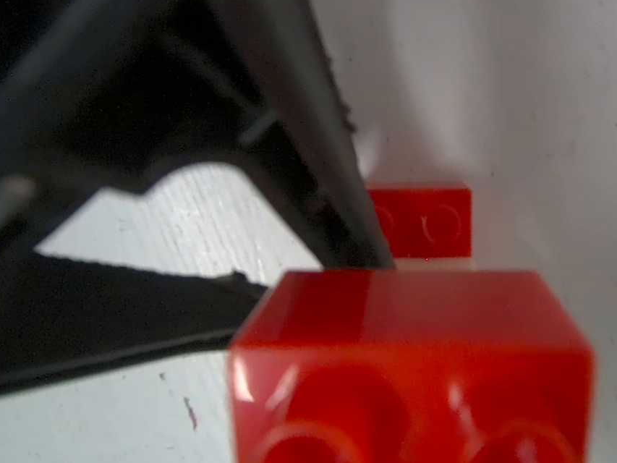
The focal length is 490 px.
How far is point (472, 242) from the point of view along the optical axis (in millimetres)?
130

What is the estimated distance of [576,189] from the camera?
122mm

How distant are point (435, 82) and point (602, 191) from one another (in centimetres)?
5.4

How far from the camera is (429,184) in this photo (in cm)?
12.9

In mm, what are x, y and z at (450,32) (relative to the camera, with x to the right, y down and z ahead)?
(37, -48, 121)

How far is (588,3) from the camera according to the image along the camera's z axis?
11.3 cm

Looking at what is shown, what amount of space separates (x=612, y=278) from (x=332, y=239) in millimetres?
87

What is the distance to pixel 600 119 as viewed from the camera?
0.386ft

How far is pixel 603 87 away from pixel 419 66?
49mm

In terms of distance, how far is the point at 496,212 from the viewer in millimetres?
127

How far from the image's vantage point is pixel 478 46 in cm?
12.0

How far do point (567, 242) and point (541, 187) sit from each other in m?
0.016

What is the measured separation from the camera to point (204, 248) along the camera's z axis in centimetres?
14.7

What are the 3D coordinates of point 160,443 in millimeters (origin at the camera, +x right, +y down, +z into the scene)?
(-43, 61, 162)

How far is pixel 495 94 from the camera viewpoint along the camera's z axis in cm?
12.2

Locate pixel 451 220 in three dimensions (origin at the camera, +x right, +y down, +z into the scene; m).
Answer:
(0.038, -0.003, 0.123)
